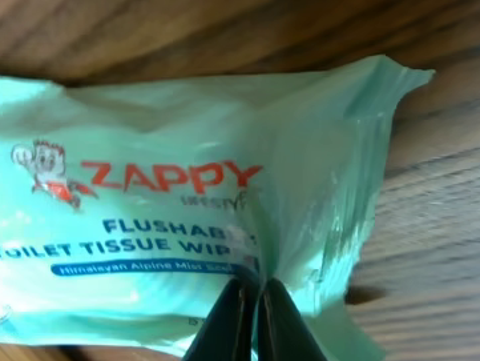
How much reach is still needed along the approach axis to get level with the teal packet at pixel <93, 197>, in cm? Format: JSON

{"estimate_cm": 0.5}

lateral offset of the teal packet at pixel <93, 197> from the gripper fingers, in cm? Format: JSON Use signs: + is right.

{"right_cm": -3.3}

